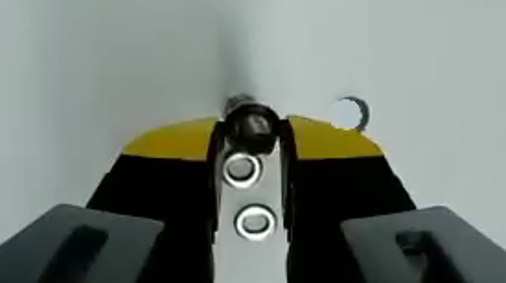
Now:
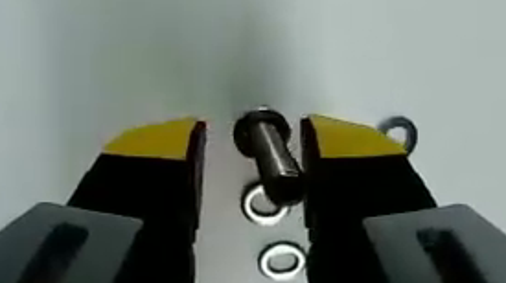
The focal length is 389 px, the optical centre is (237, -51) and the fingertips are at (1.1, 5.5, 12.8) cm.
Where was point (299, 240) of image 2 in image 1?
[271, 206]
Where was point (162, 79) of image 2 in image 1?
[158, 77]
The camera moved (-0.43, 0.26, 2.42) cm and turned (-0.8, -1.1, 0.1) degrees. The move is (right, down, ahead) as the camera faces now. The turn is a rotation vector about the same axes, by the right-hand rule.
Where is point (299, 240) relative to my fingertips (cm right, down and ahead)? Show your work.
Same point in image 1: (271, 206)
Lens distortion: too large to triangulate
Estimated depth ≈ 12.1 cm
Right of the camera ≈ 2.4 cm
Down from the camera ≈ 11.6 cm
Offset = (right, down, depth) - fingertips = (2.4, 11.6, 12.1) - (1.1, 5.5, 12.8) = (1.3, 6.1, -0.7) cm
If I closed now, would that point be between the fingertips? no
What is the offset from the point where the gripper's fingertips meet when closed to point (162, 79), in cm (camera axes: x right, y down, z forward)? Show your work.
Same point in image 1: (158, 77)
Lens distortion: small
With the camera's turn undone = (158, 77) rotated by (0.8, 1.1, -0.1) degrees = (166, 71)
Disparity in y = 71 - 79 = -8 px, too small to triangulate
Estimated depth ≈ 13.5 cm
Right of the camera ≈ -2.7 cm
Down from the camera ≈ 4.8 cm
Offset = (right, down, depth) - fingertips = (-2.7, 4.8, 13.5) - (1.1, 5.5, 12.8) = (-3.8, -0.7, 0.7) cm
If I closed now, would that point be between the fingertips? maybe
